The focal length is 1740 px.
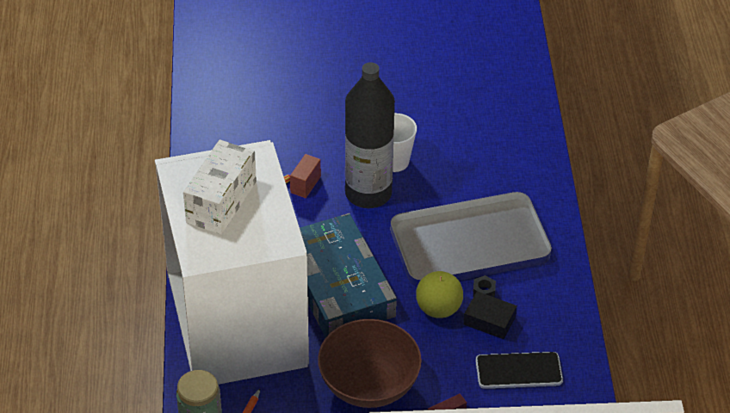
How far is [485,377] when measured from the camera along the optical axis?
9.656 feet

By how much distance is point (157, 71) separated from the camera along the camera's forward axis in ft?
14.64

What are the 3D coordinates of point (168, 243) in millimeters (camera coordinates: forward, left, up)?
(3033, 343, -65)

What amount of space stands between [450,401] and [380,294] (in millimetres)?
236

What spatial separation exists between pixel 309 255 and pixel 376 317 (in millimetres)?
167

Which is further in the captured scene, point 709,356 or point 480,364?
point 709,356

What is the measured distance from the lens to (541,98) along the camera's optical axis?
342.4 cm

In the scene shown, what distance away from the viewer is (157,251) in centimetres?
404.4

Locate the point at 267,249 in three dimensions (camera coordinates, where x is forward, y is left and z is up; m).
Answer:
(2.761, 0.155, -0.068)

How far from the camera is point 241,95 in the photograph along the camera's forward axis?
3.42 meters

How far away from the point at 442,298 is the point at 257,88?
68.8cm

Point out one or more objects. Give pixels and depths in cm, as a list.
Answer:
- bottle (369,140): 308.8 cm
- jar (198,393): 278.6 cm

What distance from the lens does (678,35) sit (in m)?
4.58

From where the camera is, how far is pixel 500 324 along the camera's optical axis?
2990 millimetres

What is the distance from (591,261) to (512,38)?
71.8cm

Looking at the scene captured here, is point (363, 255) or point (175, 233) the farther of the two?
point (363, 255)

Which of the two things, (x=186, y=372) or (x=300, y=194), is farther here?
(x=300, y=194)

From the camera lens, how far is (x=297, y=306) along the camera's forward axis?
284.1 centimetres
